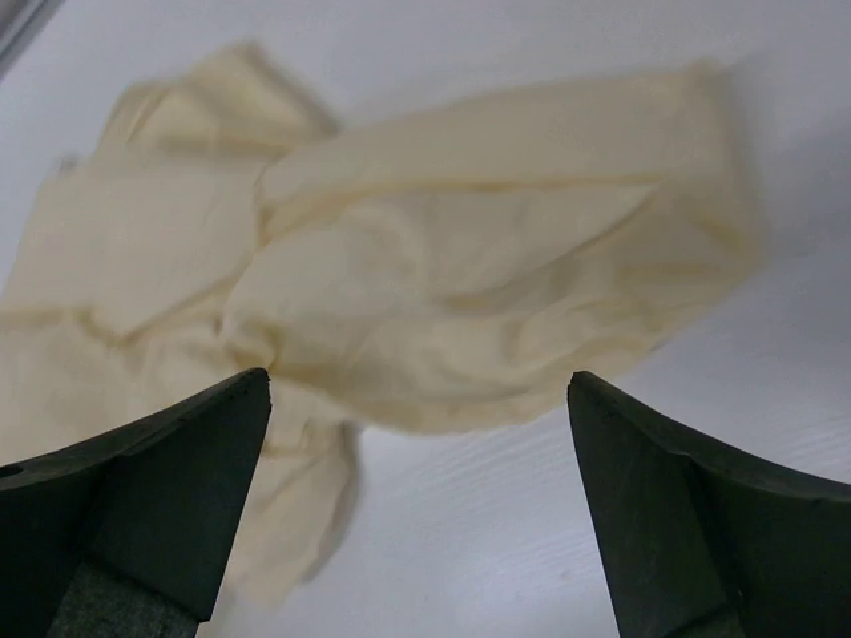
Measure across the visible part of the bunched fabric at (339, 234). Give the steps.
True size ≈ 33.0 cm
Opposite edges: (218, 53), (469, 429)
Size in the image = √((469 - 218)² + (429 - 53)²) = 452 px
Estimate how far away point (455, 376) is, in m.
0.338
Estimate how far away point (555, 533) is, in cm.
32.7
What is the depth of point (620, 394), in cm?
12.3
